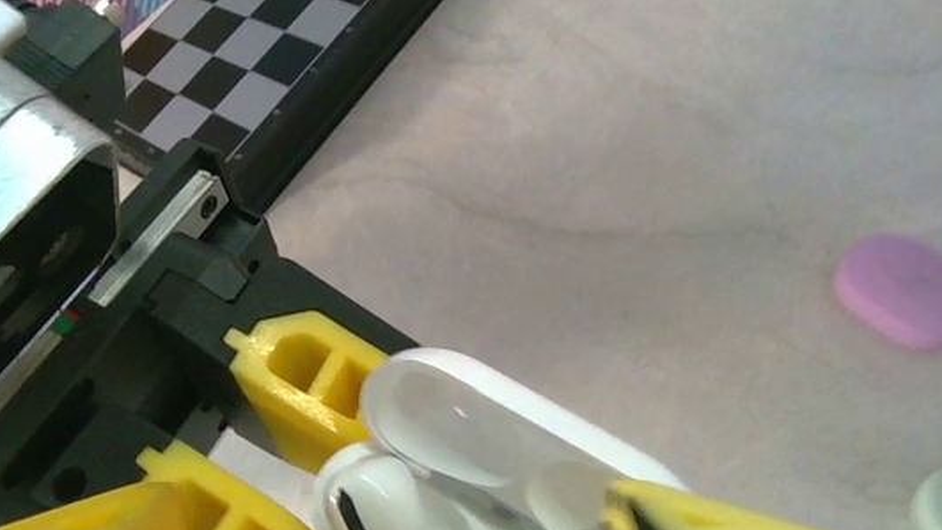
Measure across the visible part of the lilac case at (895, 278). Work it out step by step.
Real size ≈ 5.0 cm
Endpoints: (895, 234), (895, 341)
Size in the image = 341 − 234 = 107 px
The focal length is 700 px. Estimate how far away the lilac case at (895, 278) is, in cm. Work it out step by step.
Depth = focal length × real size ÷ size in the image = 700 × 5.0 ÷ 107 = 32.7 cm
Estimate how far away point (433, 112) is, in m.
0.477
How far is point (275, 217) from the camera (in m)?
0.469
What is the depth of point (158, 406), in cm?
15.3
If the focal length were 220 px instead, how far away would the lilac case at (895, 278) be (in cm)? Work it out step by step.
Depth = focal length × real size ÷ size in the image = 220 × 5.0 ÷ 107 = 10.3 cm
